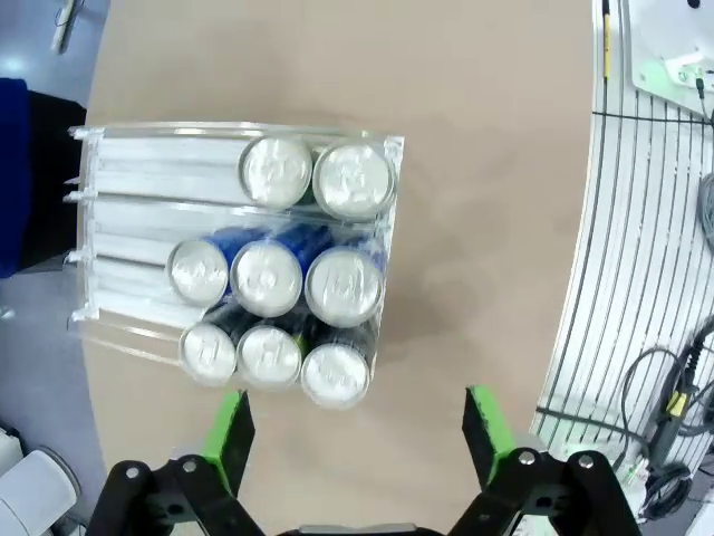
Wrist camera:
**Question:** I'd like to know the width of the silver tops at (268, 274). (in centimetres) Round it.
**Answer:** The estimated width of the silver tops at (268, 274) is 5 centimetres.

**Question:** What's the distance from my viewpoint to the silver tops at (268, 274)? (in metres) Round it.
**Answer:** The distance from the camera to the silver tops at (268, 274) is 0.27 metres.

